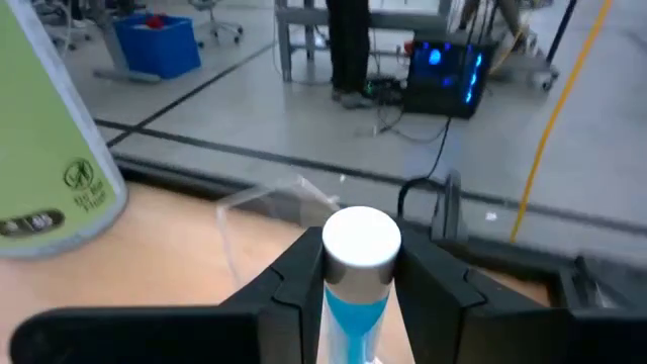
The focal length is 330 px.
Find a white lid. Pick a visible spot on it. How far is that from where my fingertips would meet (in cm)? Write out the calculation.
Where the fingertips would meet: pixel (356, 238), depth ~ 10.9 cm
White lid: pixel (362, 238), depth ~ 9.6 cm
Ahead = object depth - fingertip depth = 9.6 - 10.9 = -1.3 cm
Right of the fingertips ~ 0.0 cm
Down from the fingertips ~ -0.2 cm
Distance = sqrt(ahead**2 + right**2 + down**2) = sqrt((-1.3)**2 + 0.0**2 + (-0.2)**2) = 1.3 cm
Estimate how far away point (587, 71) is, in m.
2.70
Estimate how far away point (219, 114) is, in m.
2.22
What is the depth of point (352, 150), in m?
1.85
